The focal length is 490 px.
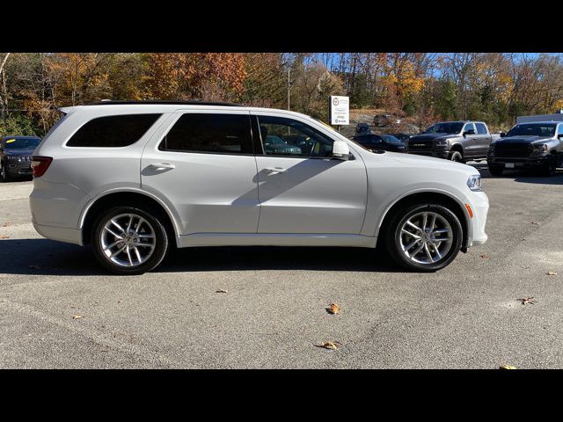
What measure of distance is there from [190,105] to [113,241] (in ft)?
5.65

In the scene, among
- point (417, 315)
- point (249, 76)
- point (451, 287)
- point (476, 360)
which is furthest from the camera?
point (249, 76)

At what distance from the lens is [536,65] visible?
64688 mm

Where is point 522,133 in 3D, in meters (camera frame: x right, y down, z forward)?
(8.71, -2.82, 17.70)

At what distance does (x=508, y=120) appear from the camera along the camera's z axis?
61.3 meters

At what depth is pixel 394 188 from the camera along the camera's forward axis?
539 cm

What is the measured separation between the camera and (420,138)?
63.3ft

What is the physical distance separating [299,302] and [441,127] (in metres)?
17.8

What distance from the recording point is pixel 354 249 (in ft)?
22.0

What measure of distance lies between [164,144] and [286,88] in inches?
1830

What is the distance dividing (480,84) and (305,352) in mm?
67340

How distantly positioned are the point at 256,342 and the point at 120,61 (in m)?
36.9

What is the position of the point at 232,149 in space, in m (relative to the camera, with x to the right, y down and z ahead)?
(-0.54, -0.68, 5.43)

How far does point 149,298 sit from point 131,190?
1.24 metres

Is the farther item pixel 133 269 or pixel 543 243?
pixel 543 243

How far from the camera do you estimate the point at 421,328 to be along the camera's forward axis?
13.1 ft

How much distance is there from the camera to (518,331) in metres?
3.92

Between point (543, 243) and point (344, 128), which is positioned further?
point (344, 128)

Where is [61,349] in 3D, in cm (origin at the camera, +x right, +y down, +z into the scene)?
(-161, 101, 357)

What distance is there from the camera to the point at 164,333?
3855 millimetres

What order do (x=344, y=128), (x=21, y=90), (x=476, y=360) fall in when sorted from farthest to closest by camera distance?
(x=344, y=128), (x=21, y=90), (x=476, y=360)

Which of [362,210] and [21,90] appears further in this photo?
[21,90]

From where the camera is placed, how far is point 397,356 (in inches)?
137
